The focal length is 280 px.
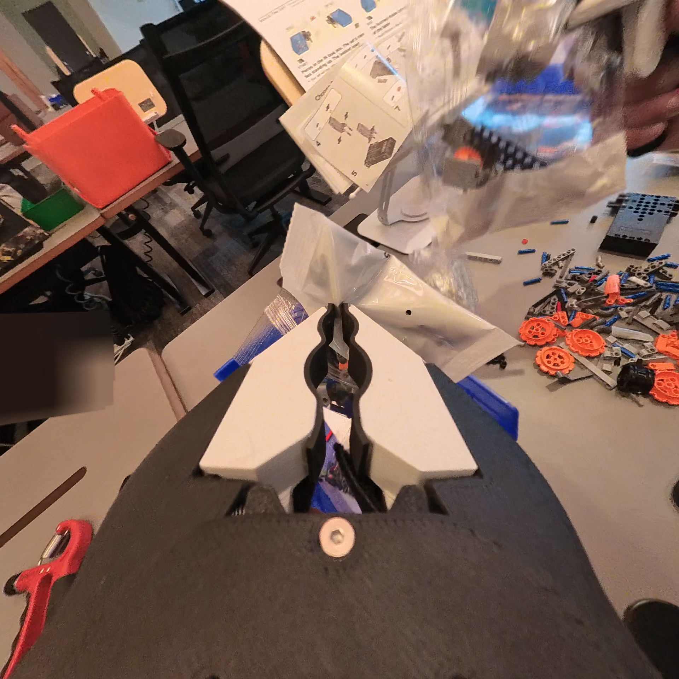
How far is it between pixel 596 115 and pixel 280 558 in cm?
29.7

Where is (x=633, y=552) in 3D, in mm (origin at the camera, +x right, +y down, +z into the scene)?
(267, 193, 259)

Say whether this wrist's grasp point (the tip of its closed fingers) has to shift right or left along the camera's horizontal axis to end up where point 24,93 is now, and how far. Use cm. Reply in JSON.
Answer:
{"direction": "left", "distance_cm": 421.1}

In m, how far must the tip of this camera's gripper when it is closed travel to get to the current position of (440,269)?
0.09

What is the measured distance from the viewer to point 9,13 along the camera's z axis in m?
4.29

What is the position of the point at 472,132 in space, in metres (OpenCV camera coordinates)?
(0.095, -0.149, 0.205)

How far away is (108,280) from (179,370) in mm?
1665

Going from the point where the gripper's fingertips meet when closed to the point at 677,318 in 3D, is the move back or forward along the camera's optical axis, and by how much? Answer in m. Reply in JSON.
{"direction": "forward", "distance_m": 0.196}

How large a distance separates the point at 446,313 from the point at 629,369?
0.32 m

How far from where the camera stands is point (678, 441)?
0.29 metres

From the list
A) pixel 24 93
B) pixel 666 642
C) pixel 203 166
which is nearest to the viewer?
pixel 666 642

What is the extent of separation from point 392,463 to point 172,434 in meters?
0.06

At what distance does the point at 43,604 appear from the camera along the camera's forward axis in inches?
13.25

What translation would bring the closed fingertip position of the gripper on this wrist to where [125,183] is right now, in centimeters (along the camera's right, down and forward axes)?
(-94.4, -67.0, 110.2)

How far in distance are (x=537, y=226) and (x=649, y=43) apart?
32.6 cm

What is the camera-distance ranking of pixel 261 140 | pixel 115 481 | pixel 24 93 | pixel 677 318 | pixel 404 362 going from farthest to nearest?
pixel 24 93
pixel 261 140
pixel 115 481
pixel 677 318
pixel 404 362

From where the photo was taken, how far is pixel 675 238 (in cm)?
40.5

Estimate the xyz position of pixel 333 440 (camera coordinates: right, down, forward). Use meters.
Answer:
(-0.005, 0.090, 0.256)

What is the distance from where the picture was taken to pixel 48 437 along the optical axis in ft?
1.64

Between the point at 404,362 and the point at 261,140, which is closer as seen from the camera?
the point at 404,362

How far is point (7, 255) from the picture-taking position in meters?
1.21

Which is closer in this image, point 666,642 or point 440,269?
point 440,269

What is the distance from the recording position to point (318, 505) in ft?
0.97

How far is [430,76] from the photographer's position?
7.60 inches

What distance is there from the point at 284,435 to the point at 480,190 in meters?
0.25

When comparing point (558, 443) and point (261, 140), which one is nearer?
point (558, 443)

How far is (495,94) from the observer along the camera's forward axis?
0.19 m
